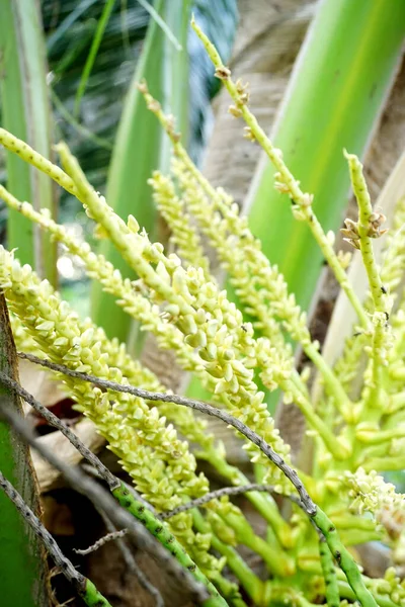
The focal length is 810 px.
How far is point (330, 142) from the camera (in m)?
0.68
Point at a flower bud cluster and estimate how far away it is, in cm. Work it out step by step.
Position in the image: (194, 318)
Endpoints: (67, 157), (286, 454)
Apparent size = sqrt((286 - 67)^2 + (454 - 157)^2) = 369 px
True size ≈ 17.8 cm
Distance from the camera = focal length * true size / apparent size = 810 * 17.8 / 369 = 39.1 cm
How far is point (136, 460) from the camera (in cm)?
45.8
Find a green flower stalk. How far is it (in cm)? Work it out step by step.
Position in the image: (244, 260)
Endpoints: (141, 87), (347, 418)
Apparent size = sqrt((347 - 141)^2 + (418 - 87)^2) = 390 px
True size ≈ 28.3 cm
Distance from the camera = focal length * true size / apparent size = 810 * 28.3 / 390 = 58.8 cm
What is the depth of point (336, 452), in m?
0.55
